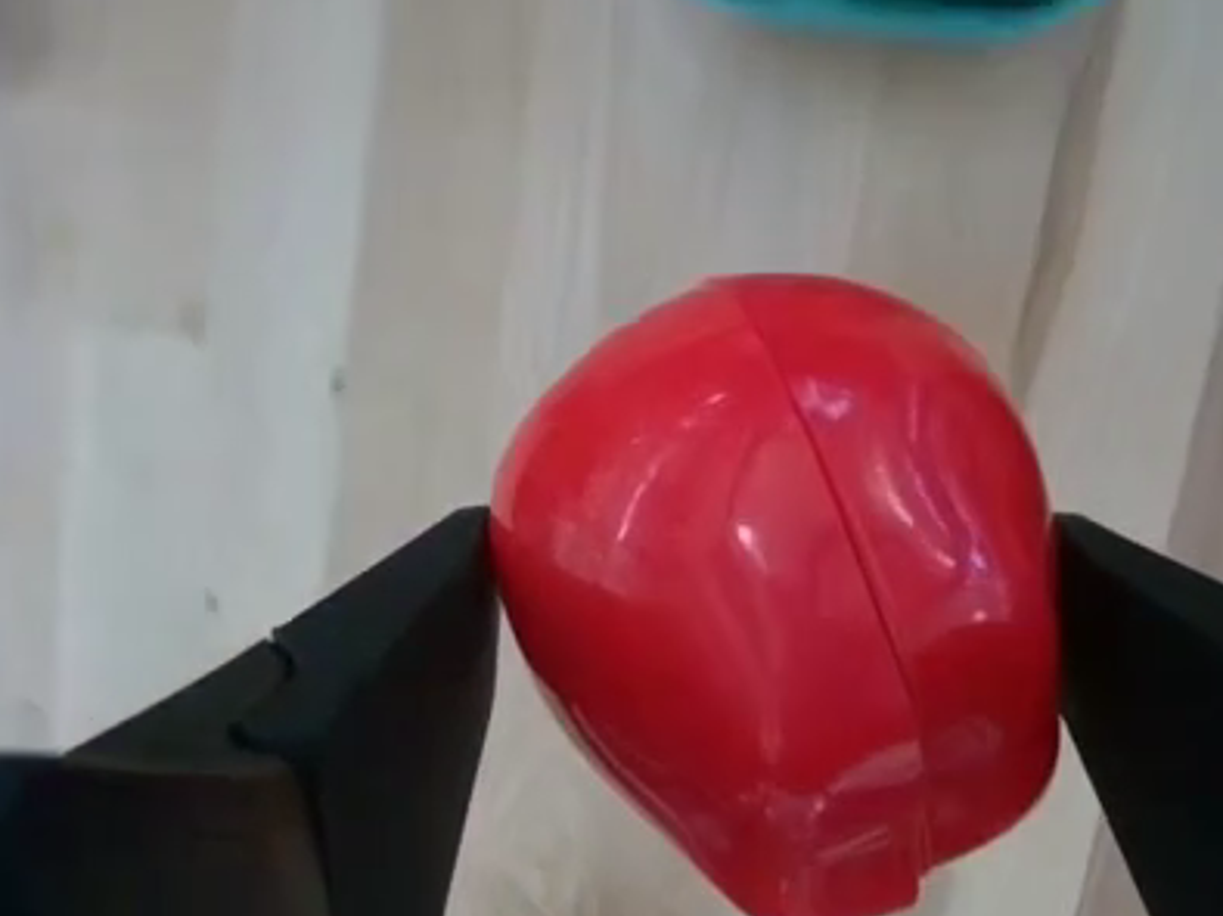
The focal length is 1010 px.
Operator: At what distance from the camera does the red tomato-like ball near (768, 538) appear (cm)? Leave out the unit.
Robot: 8.4
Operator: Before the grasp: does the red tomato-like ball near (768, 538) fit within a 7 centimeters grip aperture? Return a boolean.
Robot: True
